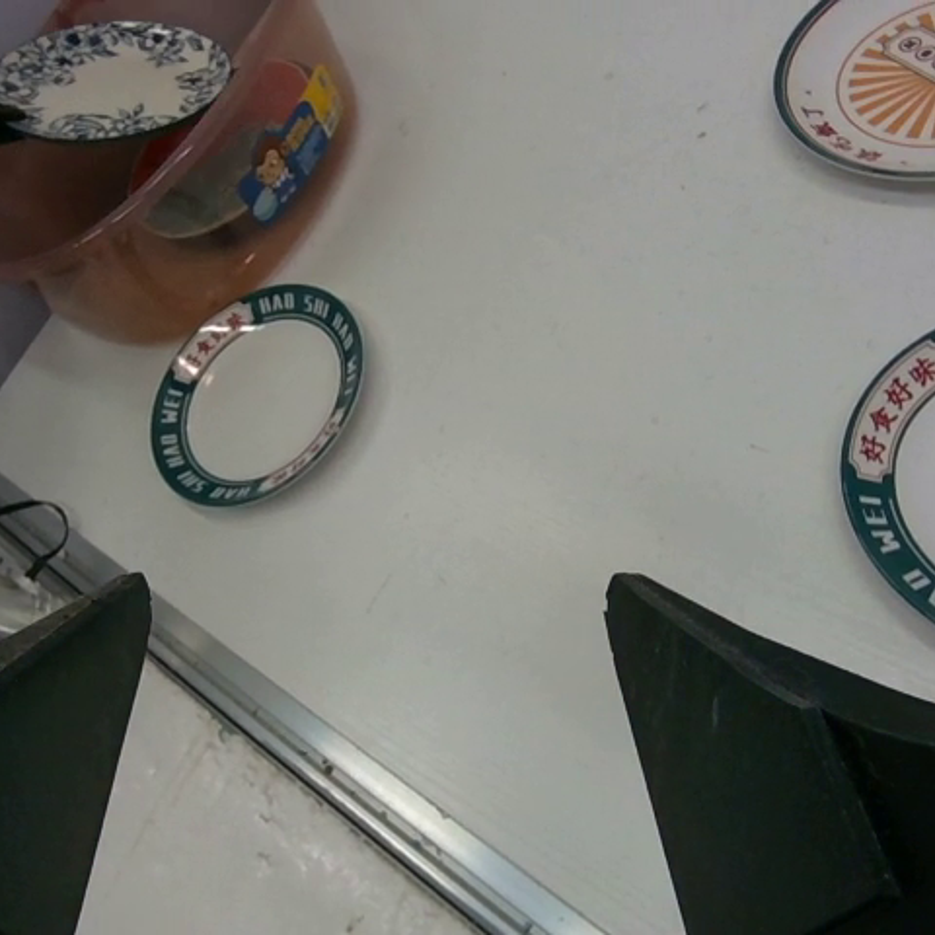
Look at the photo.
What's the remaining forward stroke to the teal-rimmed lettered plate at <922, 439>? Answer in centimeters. 20 centimeters
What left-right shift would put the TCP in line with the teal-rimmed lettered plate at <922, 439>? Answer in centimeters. 29 centimeters to the right
